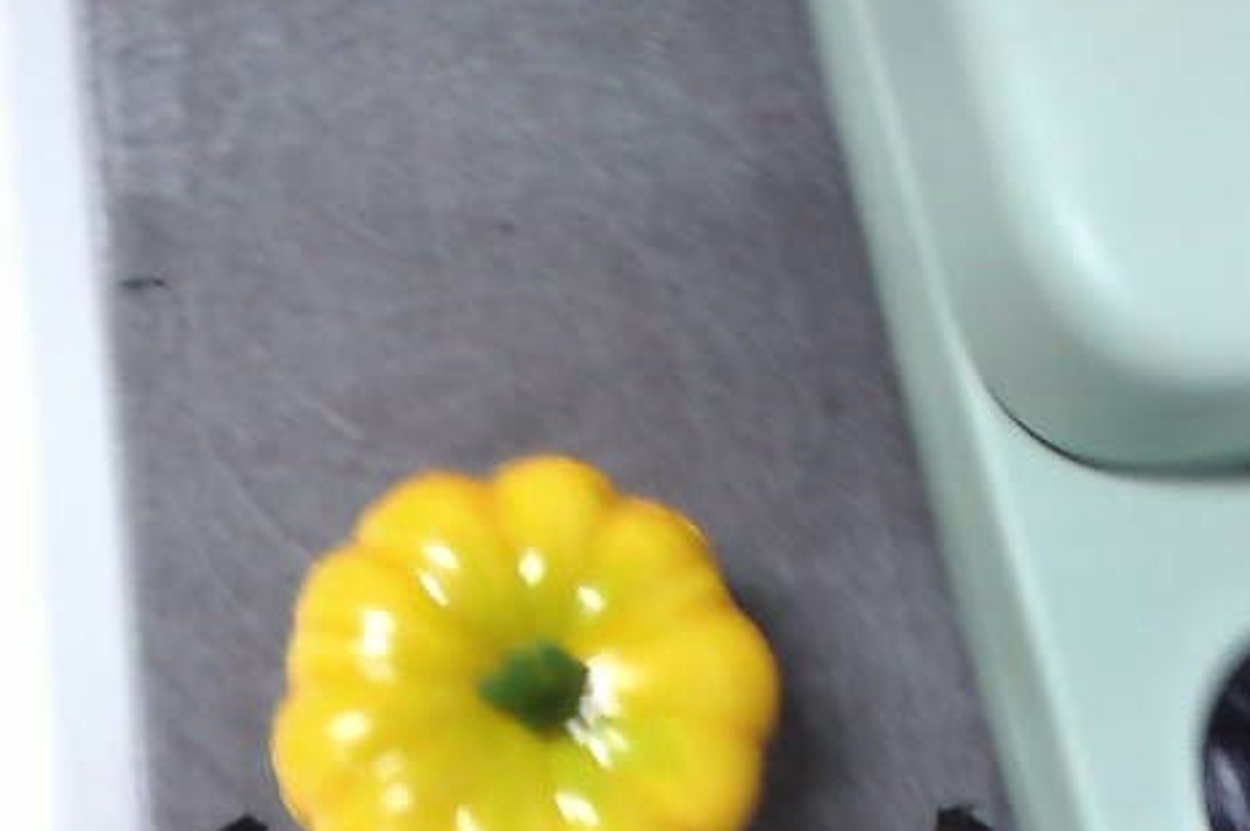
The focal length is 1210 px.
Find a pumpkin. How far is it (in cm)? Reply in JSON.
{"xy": [529, 703], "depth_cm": 17.1}
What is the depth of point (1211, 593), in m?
0.183
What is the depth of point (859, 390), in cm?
25.3
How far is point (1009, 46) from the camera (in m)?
0.173
